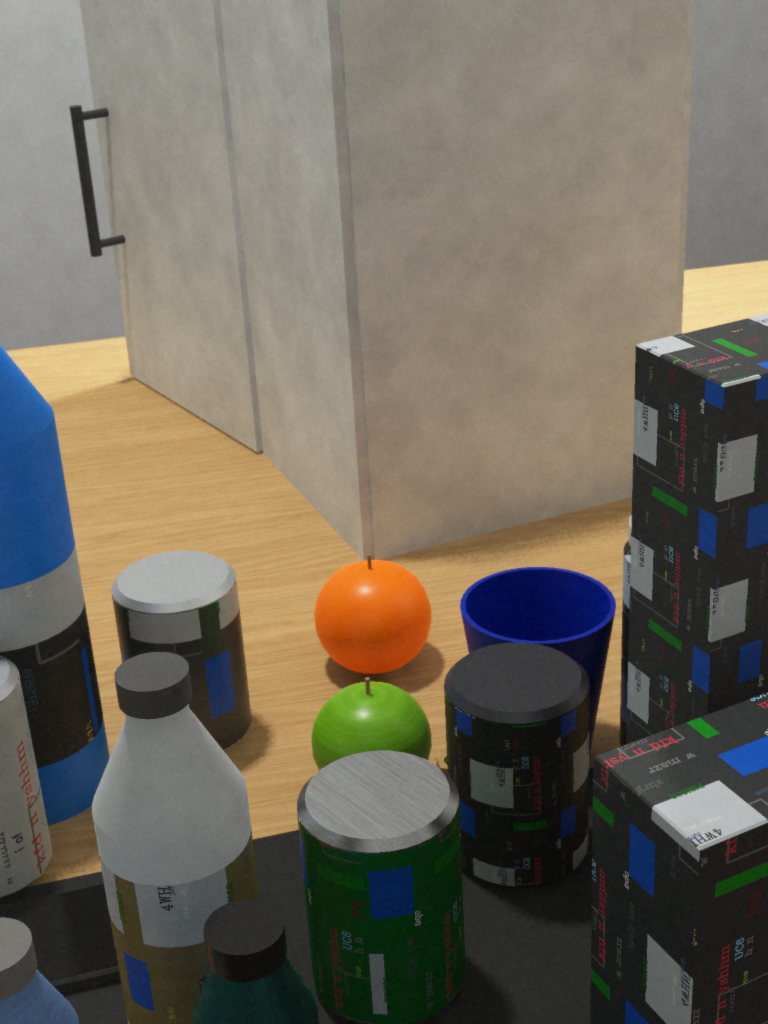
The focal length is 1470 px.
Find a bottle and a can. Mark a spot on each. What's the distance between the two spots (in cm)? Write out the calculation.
Bottle: pixel (168, 839), depth ≈ 59.0 cm
Can: pixel (383, 886), depth ≈ 64.4 cm
Difference across the image ≈ 9.2 cm
Depth difference = 64.4 − 59.0 = 5.4 cm
Distance = √(difference across the image² + depth difference²) = √(9.2² + 5.4²) = 10.7 cm
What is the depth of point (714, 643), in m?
0.581
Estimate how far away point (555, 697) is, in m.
0.730
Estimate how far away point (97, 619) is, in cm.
105.4
